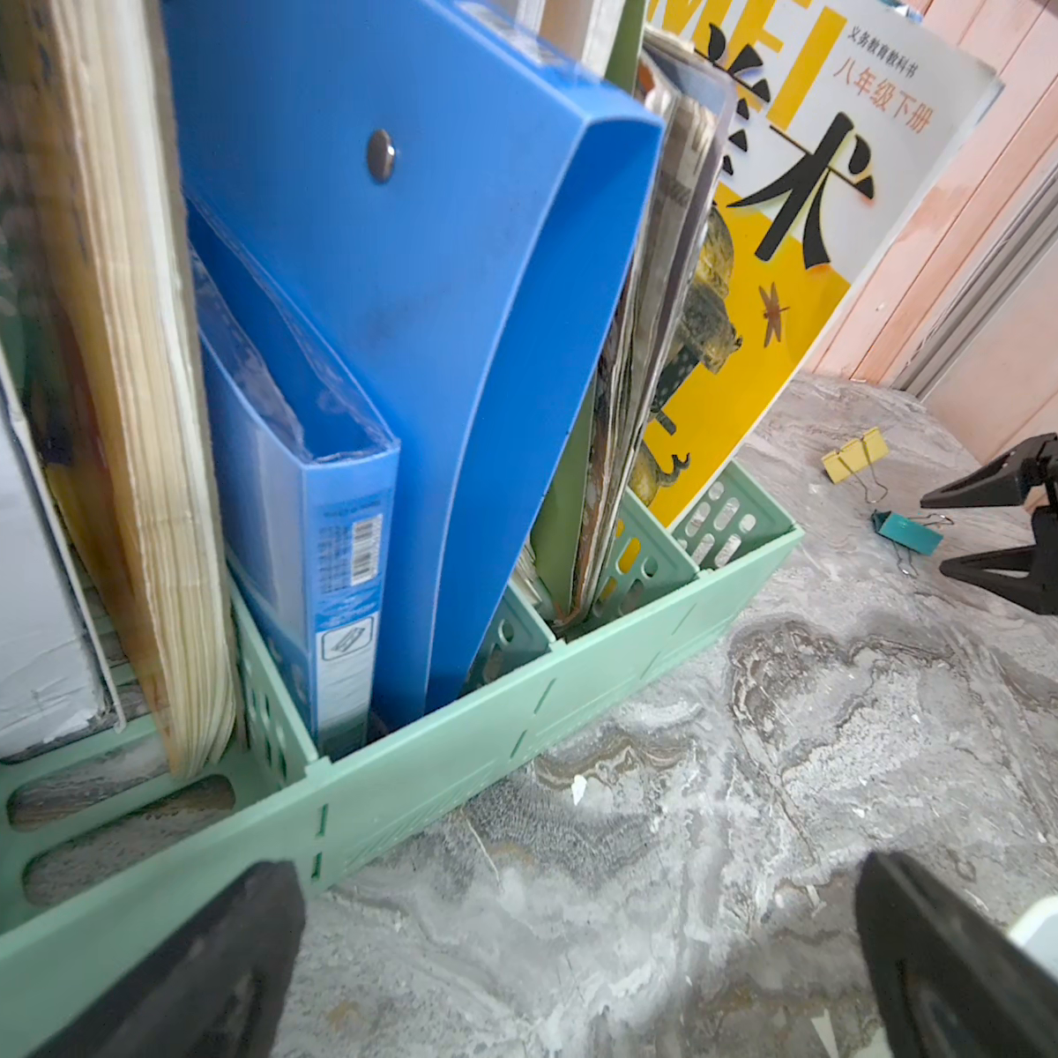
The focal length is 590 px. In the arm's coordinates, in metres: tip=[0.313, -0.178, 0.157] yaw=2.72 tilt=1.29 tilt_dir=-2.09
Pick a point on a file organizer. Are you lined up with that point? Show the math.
File organizer: at (455, 262)
Going straight down, the gripper lands at: (430, 1038)
Gap right in the picture ≈ -0.041 m (measured in the arm's xy plane; from this camera angle, the point appears right of the landing spot)
Gap up in the picture ≈ 0.070 m
Picture right, in the arm's axes = (cos(yaw), sin(yaw)) = (cos(2.72), sin(2.72)) = (-0.912, 0.409)
Picture up, in the arm's axes = (-sin(yaw), cos(yaw)) = (-0.409, -0.912)
Move = gap right × picture right + gap up × picture up = -0.041 × (-0.912, 0.409) + 0.070 × (-0.409, -0.912) = (0.009, -0.081) m
Goal = tip + move = (0.313, -0.178) + (0.009, -0.081) = (0.322, -0.259) m
Length of the move = √(0.009² + (-0.081)²) = 0.081 m
Lined up (within 0.02 m)? 0.081 ≥ 0.02, so no
